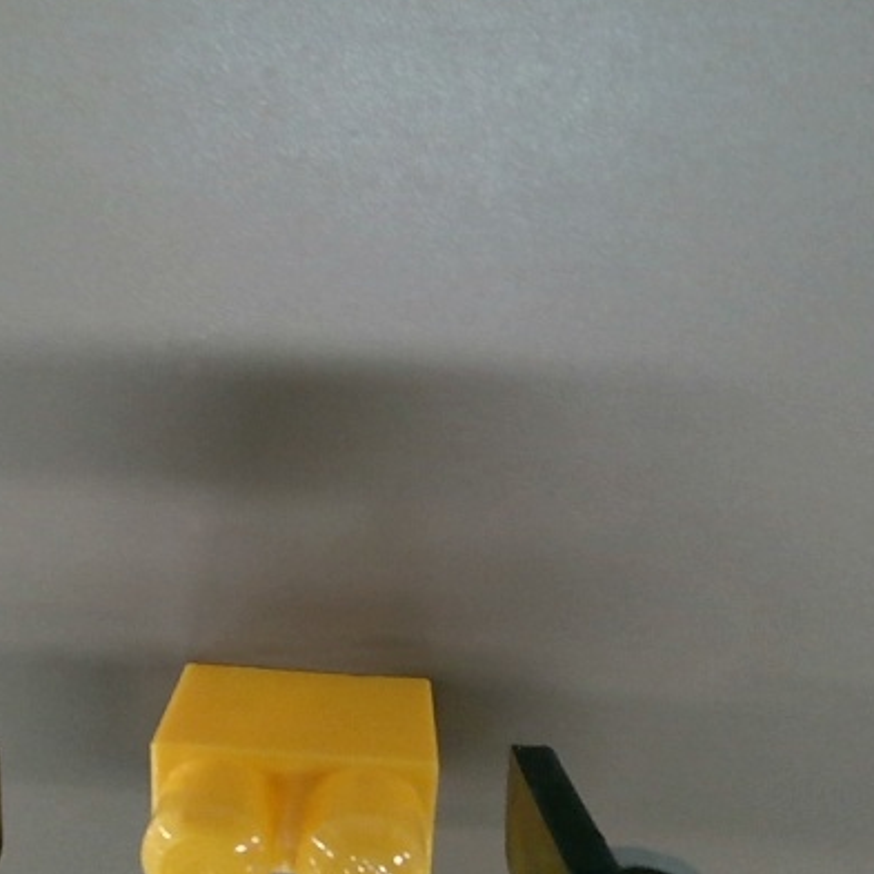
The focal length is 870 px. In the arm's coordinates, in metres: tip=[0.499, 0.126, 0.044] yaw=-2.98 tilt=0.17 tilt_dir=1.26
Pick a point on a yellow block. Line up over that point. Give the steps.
Yellow block: pixel (287, 772)
Spot straight below the gripper: (288, 630)
Gap right in the picture ≈ 0.004 m
Gap up in the picture ≈ -0.016 m
Picture right, in the arm's axes = (cos(yaw), sin(yaw)) = (cos(-2.98), sin(-2.98)) = (-0.987, -0.161)
Picture up, in the arm's axes = (-sin(yaw), cos(yaw)) = (0.161, -0.987)
Move = gap right * picture right + gap up * picture up = 0.004 * (-0.987, -0.161) + (-0.016) * (0.161, -0.987) = (-0.007, 0.015) m
Goal = tip + move = (0.499, 0.126) + (-0.007, 0.015) = (0.492, 0.141) m
Distance to move = sqrt((-0.007)^2 + 0.015^2) = 0.017 m
Lined up before moving (within 0.02 m)? 0.017 < 0.02, so yes
